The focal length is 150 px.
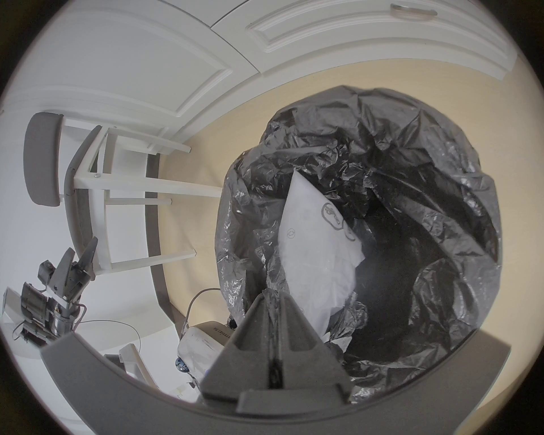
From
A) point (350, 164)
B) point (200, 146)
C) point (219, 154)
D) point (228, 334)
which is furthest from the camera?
point (200, 146)

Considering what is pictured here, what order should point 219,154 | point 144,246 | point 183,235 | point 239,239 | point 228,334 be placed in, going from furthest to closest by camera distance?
point 144,246, point 183,235, point 219,154, point 228,334, point 239,239

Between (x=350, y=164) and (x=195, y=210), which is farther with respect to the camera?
(x=195, y=210)

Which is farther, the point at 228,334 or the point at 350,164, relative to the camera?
the point at 228,334

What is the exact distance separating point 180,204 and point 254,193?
0.723 meters

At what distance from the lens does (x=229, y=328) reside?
10.32 inches

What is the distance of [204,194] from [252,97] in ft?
1.185

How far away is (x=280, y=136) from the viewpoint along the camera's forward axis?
9.3 cm

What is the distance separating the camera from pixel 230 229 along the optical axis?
0.384 feet

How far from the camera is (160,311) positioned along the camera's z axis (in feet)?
2.598

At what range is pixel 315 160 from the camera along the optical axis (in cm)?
9.8

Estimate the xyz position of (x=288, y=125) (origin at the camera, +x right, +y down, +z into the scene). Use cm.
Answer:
(1.1, -6.2, 8.8)

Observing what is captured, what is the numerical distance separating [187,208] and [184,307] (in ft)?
2.133

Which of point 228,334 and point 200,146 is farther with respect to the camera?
point 200,146

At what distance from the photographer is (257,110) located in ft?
1.321

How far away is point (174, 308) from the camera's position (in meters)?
0.851

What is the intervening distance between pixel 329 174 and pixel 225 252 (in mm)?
108

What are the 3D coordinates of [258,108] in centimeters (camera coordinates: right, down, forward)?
(-4.2, -35.0, 40.1)

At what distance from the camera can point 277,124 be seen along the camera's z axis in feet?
0.312

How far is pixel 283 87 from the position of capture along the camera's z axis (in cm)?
34.9

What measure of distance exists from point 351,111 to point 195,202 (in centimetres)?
65.1

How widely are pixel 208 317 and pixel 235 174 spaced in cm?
78.1

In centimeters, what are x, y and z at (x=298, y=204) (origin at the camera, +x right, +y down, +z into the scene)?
(2.0, -1.0, 11.0)
